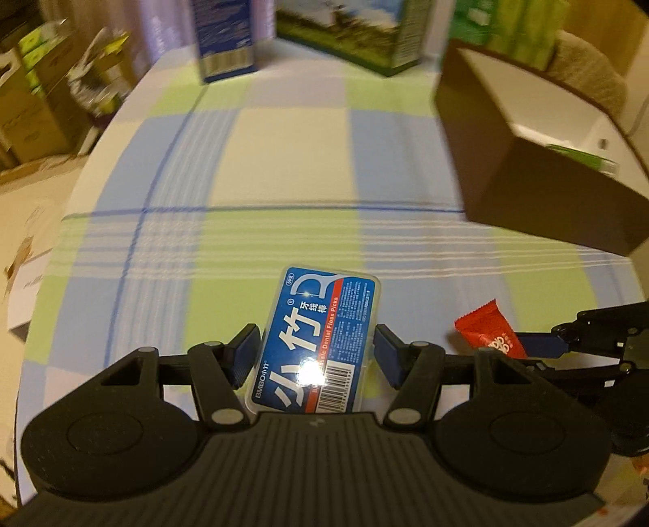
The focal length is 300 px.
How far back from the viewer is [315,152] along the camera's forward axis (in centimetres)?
32.8

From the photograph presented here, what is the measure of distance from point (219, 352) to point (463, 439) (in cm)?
8.7

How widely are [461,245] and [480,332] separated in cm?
11.5

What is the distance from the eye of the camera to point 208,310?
0.762ft

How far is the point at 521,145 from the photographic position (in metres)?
0.19

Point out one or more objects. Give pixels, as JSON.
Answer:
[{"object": "glossy clear-plastic floss box", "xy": [316, 345]}]

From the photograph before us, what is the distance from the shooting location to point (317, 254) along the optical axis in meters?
0.26

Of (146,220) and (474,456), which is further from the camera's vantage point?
(146,220)

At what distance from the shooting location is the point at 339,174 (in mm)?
313

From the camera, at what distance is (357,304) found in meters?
0.15

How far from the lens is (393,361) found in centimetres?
11.2

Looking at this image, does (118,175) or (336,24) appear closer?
(118,175)

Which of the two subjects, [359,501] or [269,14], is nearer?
[359,501]

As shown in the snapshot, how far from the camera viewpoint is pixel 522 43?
35.4cm

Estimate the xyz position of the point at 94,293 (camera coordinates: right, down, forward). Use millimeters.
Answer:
(-211, 34, 229)

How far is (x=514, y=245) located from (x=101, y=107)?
112.2 cm

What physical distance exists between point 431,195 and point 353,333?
8.79 inches

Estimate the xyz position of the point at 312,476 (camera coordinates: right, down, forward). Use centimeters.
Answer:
(-0.1, 3.9, 4.4)
